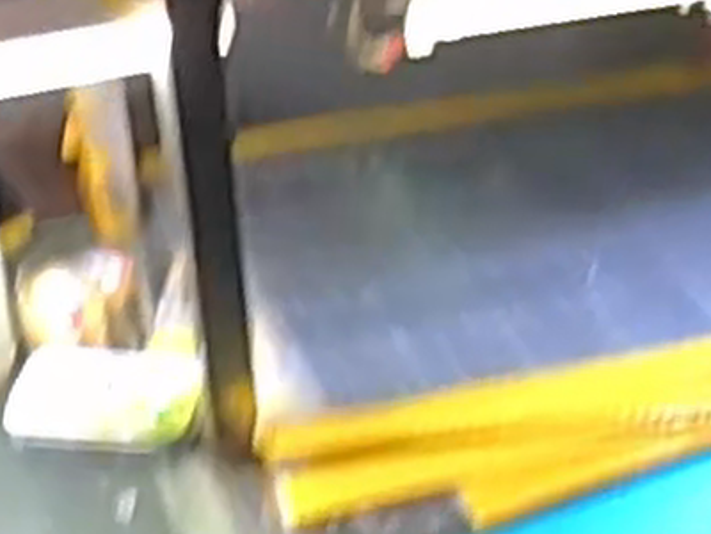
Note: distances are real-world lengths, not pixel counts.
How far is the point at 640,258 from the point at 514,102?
0.824ft

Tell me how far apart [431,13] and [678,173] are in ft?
1.38

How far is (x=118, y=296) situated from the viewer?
0.96 meters

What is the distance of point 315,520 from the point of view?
2.622 feet

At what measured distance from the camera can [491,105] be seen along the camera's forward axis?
1189mm

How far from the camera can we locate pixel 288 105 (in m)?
1.14

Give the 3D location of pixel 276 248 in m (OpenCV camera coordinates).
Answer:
(-0.055, -0.013, 1.012)

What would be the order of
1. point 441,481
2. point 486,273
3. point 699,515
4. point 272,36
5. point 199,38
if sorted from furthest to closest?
point 272,36 → point 486,273 → point 699,515 → point 441,481 → point 199,38

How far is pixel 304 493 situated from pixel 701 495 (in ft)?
0.88

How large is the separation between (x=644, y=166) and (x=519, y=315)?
21.6cm

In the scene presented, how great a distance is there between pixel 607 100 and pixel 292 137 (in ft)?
0.90

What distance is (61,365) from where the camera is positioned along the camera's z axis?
871 mm

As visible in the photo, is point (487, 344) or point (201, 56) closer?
point (201, 56)

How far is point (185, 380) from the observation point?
0.86 m

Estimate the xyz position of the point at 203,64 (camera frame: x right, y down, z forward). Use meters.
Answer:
(-0.073, -0.097, 0.702)

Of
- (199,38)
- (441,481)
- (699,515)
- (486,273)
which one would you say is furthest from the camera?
(486,273)

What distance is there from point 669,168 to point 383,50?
41.4 cm

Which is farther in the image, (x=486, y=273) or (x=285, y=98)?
(x=285, y=98)

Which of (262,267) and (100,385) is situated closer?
(100,385)

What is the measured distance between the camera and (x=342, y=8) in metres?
0.72

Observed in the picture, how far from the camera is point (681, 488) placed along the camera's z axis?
90.6 centimetres

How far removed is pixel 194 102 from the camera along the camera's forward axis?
0.71 metres

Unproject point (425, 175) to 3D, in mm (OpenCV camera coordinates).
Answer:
(54, -70, 1089)
